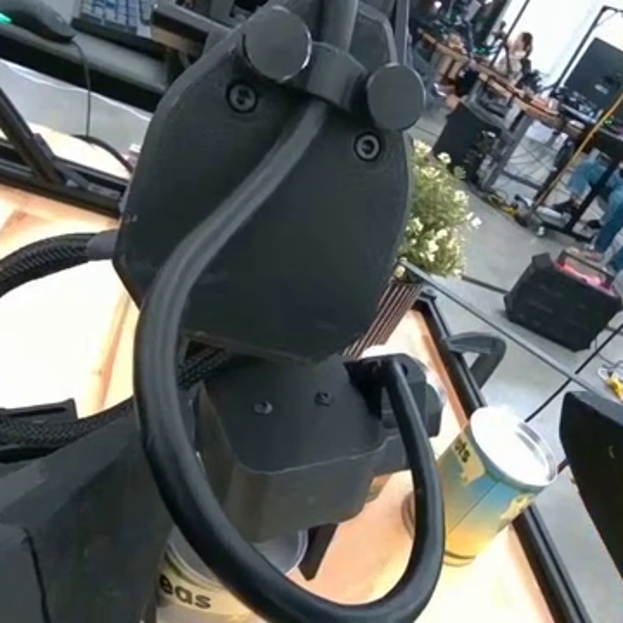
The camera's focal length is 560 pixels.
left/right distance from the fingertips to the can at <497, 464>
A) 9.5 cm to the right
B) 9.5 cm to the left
A
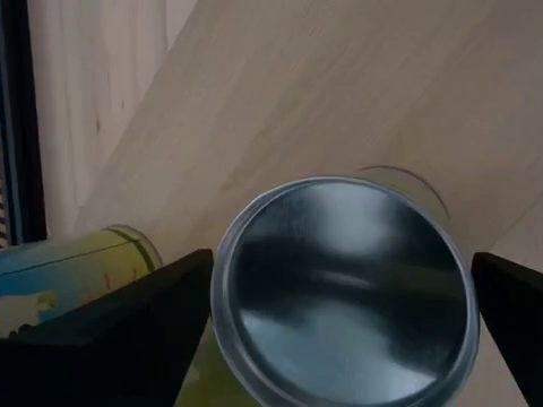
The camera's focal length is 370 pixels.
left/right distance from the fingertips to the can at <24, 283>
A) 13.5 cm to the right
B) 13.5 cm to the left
B
